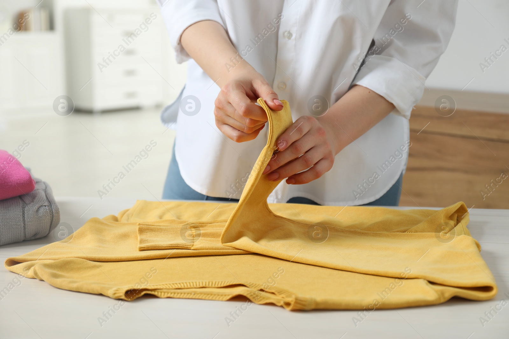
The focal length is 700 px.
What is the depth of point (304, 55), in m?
1.107
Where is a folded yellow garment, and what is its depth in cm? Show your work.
Position in the image: (276, 245)
Opposite edges: (9, 259), (479, 255)
Span in pixels = √((479 − 9)² + (259 − 255)²) = 470 px
Real span ≈ 59.2 cm
Distance = focal length × real span ÷ span in pixels = 700 × 59.2 ÷ 470 = 88.2 cm
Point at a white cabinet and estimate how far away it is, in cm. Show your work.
Position in the image: (114, 57)
Opposite edges: (96, 8), (130, 106)
Span in pixels = √((130 − 96)² + (106 − 8)²) = 104 px
Real span ≈ 67.1 cm
Distance = focal length × real span ÷ span in pixels = 700 × 67.1 ÷ 104 = 451.6 cm
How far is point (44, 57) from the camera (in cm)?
431.9
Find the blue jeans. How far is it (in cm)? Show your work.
Position in the image: (189, 193)
Opposite edges: (164, 185), (398, 199)
Span in pixels = √((398 − 164)² + (199 − 185)²) = 234 px
Real span ≈ 39.6 cm
Distance = focal length × real span ÷ span in pixels = 700 × 39.6 ÷ 234 = 118.5 cm
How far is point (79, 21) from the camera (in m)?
4.450
